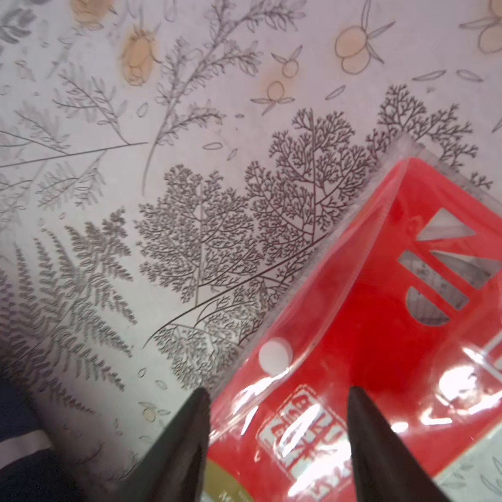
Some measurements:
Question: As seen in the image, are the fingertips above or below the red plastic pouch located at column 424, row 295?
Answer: below

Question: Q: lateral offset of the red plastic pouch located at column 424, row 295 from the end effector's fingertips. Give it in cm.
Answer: 5.1 cm right

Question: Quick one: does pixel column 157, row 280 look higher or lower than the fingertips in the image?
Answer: higher

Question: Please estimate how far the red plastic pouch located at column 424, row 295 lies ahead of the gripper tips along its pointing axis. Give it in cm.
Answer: ~1.5 cm

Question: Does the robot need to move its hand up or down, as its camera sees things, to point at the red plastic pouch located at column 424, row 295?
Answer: up

